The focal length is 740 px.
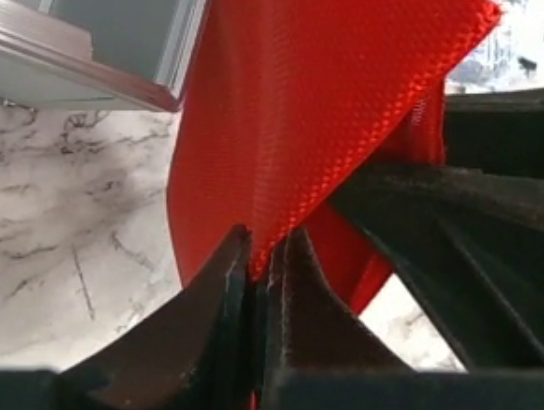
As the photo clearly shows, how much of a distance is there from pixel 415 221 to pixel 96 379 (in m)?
0.113

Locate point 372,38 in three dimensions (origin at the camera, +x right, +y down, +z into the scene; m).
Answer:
(0.016, -0.027, 0.116)

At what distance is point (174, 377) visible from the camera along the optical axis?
7.5 centimetres

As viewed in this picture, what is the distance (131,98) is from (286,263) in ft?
0.256

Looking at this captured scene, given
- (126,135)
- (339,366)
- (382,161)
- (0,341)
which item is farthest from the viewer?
(126,135)

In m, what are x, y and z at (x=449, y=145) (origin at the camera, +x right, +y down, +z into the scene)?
(0.050, -0.017, 0.204)

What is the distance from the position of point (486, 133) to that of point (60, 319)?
0.183 m

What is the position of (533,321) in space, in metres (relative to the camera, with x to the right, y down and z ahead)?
(0.059, 0.026, 0.166)

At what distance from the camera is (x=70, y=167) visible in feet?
0.949

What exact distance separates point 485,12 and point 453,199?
6.6cm

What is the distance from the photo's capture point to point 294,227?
128mm

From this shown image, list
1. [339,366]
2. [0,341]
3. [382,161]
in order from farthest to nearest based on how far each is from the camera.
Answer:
[0,341]
[382,161]
[339,366]

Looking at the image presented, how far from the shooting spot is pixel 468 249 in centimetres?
16.6

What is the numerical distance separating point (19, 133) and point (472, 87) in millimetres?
258

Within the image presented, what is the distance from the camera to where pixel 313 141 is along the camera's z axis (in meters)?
0.123

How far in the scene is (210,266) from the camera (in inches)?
4.63

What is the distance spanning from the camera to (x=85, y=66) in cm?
16.8

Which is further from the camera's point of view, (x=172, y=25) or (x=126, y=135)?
(x=126, y=135)

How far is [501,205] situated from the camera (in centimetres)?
15.1

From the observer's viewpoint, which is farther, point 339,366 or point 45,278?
point 45,278

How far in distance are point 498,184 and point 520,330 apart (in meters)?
0.038

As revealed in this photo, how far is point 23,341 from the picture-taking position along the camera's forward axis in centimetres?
28.6

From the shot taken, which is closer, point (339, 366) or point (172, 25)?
point (339, 366)
